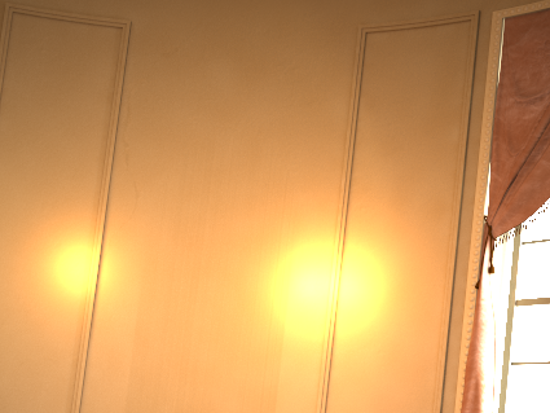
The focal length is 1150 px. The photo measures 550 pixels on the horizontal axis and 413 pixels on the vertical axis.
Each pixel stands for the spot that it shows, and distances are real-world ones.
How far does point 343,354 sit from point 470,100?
1.45 meters

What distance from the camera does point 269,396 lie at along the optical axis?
605 cm

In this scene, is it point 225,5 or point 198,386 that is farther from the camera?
point 225,5

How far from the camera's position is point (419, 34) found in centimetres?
628

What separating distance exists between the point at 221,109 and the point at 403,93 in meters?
1.05

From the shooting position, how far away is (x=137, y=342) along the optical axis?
6.31 m

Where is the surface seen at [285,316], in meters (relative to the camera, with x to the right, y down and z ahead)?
(0.06, 0.59, 6.15)

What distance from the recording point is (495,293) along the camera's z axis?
5799 millimetres

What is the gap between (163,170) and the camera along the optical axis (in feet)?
21.5

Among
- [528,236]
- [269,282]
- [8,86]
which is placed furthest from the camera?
[8,86]

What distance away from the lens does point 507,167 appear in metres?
5.71

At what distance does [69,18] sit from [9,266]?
1458mm

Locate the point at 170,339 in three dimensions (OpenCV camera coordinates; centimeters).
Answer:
(-58, 73, 629)

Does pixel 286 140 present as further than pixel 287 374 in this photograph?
Yes

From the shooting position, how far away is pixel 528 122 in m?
5.68

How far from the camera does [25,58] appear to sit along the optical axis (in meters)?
6.71

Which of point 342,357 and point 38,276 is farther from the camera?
point 38,276

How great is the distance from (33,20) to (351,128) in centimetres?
195

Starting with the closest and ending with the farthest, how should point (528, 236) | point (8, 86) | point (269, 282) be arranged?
point (528, 236)
point (269, 282)
point (8, 86)

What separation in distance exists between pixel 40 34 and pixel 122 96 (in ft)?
1.91

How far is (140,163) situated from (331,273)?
4.27 ft

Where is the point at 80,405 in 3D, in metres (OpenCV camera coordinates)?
(-1.07, 1.09, 6.24)

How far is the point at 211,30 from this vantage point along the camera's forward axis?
6.74 meters
